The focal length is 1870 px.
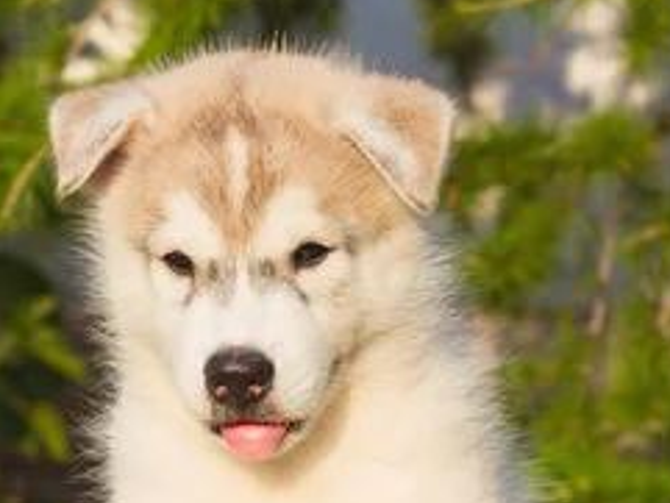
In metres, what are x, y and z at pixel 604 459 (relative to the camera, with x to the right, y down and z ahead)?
(0.87, 0.67, 6.03)

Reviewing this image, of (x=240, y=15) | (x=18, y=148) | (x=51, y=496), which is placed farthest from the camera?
(x=51, y=496)

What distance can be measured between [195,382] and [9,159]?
2.65 meters

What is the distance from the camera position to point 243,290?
9.41 feet

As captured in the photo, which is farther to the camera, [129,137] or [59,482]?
[59,482]

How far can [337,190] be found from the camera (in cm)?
297

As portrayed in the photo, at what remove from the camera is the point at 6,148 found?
17.5ft

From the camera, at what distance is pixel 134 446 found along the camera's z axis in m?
3.03

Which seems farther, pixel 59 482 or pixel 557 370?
pixel 59 482

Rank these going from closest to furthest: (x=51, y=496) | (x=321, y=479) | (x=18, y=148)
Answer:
(x=321, y=479)
(x=18, y=148)
(x=51, y=496)

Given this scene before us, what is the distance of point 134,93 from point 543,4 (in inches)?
87.6

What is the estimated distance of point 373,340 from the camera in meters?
2.99

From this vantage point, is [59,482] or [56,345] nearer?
[56,345]

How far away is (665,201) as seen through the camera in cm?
635

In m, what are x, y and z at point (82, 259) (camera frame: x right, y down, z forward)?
(-0.48, 0.02, 3.53)

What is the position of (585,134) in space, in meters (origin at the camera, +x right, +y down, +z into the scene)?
(0.79, -0.37, 5.96)

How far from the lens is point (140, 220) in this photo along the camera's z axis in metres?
3.05

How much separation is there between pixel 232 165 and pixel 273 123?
4.6 inches

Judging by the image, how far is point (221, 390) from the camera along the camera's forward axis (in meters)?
2.78

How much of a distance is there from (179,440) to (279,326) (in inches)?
12.2

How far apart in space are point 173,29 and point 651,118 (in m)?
2.14

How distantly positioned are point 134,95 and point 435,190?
21.4 inches

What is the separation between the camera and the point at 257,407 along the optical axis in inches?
109
